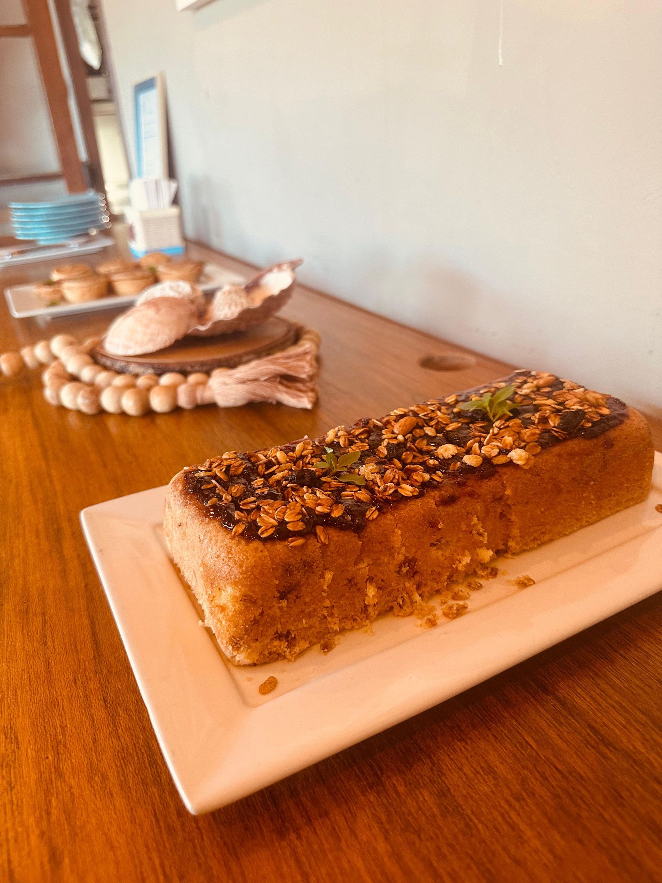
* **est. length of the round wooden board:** 19 cm
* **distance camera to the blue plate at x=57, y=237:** 141 cm
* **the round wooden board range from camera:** 75 cm
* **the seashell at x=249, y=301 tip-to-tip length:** 12 cm
